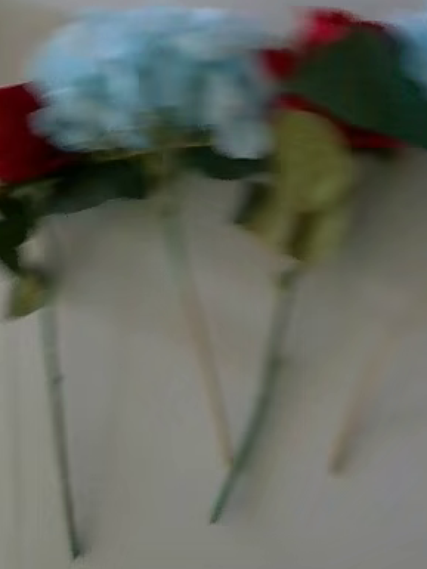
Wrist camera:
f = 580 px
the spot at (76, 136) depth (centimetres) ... 34
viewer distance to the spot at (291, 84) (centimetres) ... 26
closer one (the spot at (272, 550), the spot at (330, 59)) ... spot at (330, 59)
